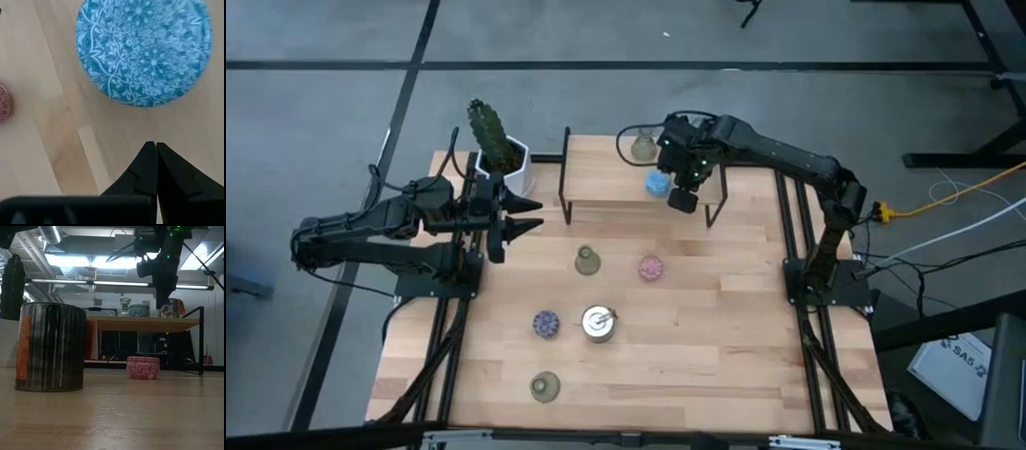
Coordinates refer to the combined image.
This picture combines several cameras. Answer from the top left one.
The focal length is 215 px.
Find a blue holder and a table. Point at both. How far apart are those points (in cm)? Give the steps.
Blue holder: pixel (143, 48), depth ≈ 8.5 cm
Table: pixel (58, 162), depth ≈ 28.3 cm
Offset in the image plane ≈ 13.8 cm
Depth offset = 28.3 - 8.5 = 19.8 cm
Distance = sqrt(offset in the image plane^2 + depth offset^2) = sqrt(13.8^2 + 19.8^2) = 24.1 cm
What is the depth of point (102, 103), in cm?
27.8
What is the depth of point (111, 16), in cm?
8.2
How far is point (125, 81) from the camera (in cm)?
8.5
